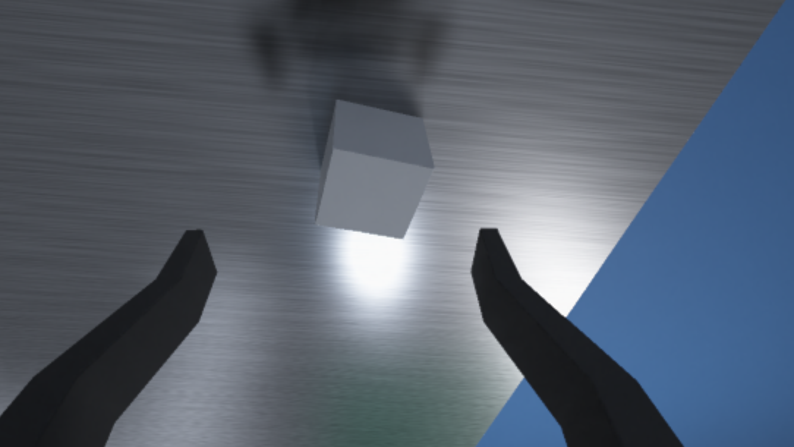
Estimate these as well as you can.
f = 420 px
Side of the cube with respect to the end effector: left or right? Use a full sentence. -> With the gripper as reference, the cube sits to the right.
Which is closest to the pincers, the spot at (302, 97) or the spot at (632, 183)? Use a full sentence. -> The fingertips lie closer to one of the spot at (302, 97) and the spot at (632, 183): the spot at (302, 97).
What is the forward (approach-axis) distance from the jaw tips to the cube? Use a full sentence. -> Moving straight along its axis, the tool tip reaches the level of the cube after 3.8 cm.
